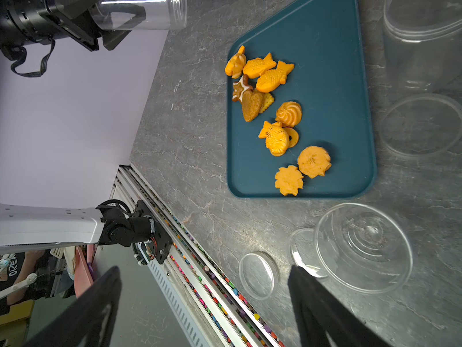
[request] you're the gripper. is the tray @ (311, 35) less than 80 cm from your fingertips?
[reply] Yes.
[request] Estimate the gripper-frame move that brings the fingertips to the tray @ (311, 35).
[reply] Right: 16.9 cm, up: 12.7 cm and forward: 30.8 cm.
